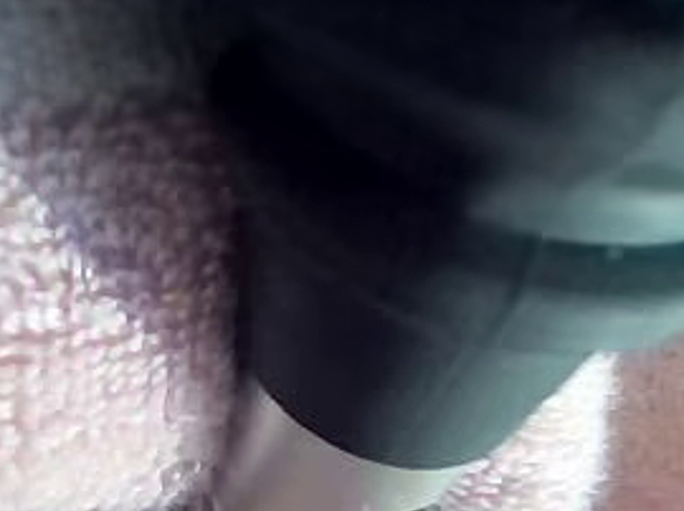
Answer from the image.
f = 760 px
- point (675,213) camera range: 0.07 m.
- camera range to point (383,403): 0.08 m.
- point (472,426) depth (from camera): 0.08 m.
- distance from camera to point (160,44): 0.08 m.
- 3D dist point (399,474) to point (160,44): 0.05 m.
